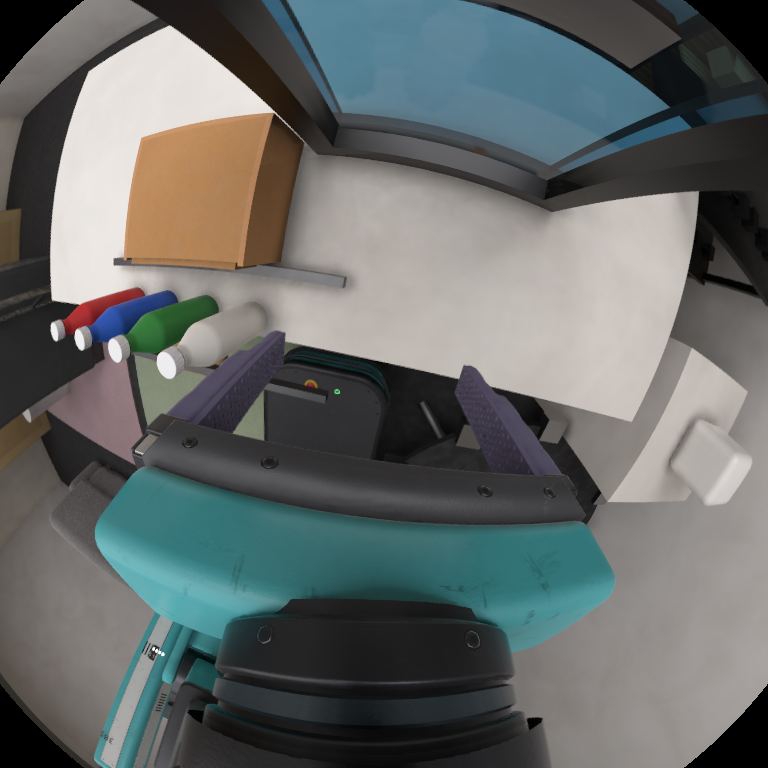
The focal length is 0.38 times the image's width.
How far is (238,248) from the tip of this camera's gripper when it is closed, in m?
0.24

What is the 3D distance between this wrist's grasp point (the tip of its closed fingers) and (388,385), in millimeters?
986

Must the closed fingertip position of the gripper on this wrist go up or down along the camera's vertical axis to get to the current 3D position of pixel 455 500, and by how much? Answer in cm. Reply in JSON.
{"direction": "down", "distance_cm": 4.5}

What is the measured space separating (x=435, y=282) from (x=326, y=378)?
2.208 ft

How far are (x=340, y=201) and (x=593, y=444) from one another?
0.98 m

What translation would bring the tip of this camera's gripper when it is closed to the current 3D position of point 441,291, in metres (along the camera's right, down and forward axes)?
(0.094, -0.124, 0.213)

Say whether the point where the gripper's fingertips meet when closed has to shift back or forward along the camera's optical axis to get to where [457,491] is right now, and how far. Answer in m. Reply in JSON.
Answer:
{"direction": "back", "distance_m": 0.134}

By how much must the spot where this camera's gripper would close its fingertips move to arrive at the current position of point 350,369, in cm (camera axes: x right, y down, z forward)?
(-11.5, -3.8, 86.4)

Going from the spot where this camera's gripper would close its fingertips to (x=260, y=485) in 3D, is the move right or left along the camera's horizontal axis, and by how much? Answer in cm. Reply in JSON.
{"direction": "left", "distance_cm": 2.1}

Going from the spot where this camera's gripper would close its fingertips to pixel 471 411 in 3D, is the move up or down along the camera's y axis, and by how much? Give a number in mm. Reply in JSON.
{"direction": "down", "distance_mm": 32}

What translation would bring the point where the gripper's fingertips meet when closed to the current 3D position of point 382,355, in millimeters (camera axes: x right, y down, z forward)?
(5, -31, 262)

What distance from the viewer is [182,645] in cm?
27.4

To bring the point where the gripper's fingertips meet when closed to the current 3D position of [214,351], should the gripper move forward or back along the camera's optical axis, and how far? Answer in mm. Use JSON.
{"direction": "forward", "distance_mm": 107}

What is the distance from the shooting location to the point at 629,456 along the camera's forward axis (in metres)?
0.61

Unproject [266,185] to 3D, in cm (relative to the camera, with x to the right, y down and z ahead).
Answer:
(-14.6, -24.7, 28.7)

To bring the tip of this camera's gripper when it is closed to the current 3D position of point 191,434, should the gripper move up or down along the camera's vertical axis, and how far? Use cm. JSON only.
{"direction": "down", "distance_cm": 2.9}

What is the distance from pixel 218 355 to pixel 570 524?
1.227 feet

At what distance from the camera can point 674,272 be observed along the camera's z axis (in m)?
0.35

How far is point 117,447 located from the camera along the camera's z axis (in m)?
1.70

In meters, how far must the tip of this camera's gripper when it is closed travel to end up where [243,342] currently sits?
0.27
